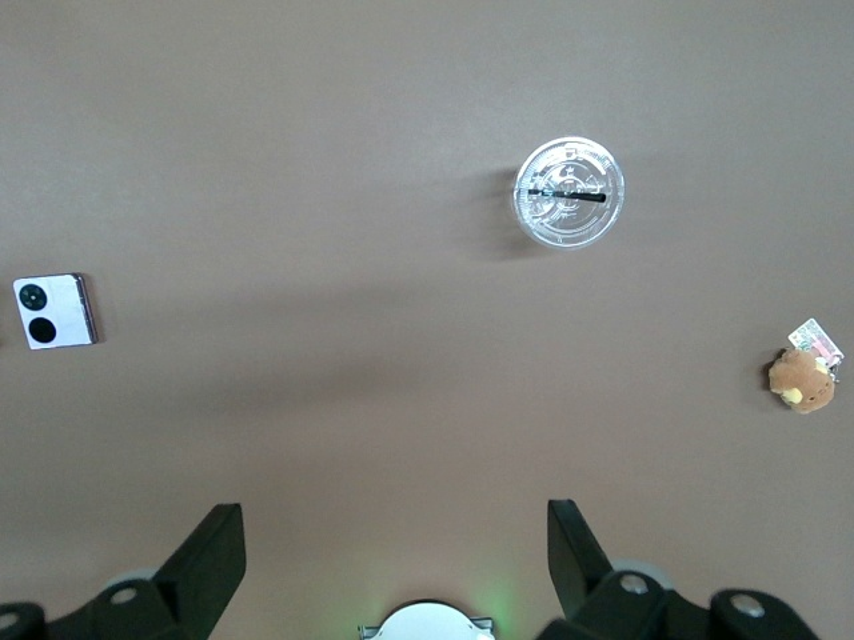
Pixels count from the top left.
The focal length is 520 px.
Q: I'd like to know the width of the phone. Tell me briefly.
A: In reality, the phone is 7.8 cm wide.
Q: How far from the camera would you say the phone is? Tell me briefly.
A: From the lens, the phone is about 59.7 cm away.
